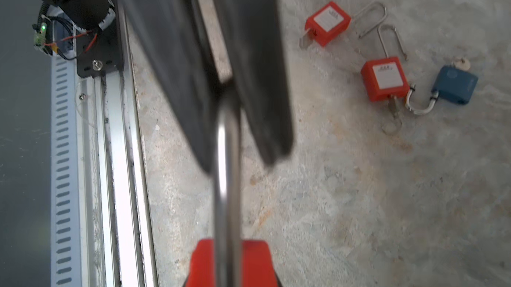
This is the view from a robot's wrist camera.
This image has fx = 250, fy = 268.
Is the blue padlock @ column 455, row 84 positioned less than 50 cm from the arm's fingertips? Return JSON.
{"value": true}
